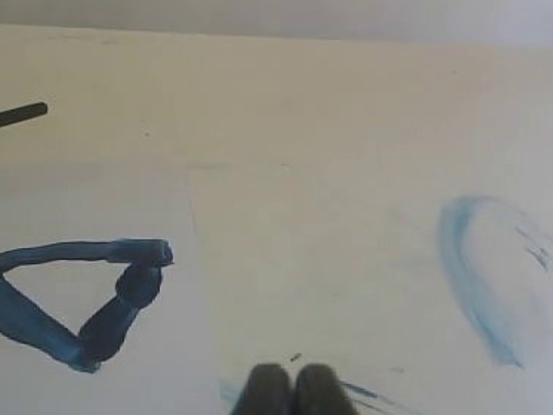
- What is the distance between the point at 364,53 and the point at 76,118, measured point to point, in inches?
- 11.2 in
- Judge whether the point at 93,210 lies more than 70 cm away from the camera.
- nope
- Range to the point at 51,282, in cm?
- 39.3 cm
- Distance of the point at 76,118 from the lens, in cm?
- 55.8 cm
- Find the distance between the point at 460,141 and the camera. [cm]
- 55.1 cm
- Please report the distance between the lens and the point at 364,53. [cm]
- 69.5 cm
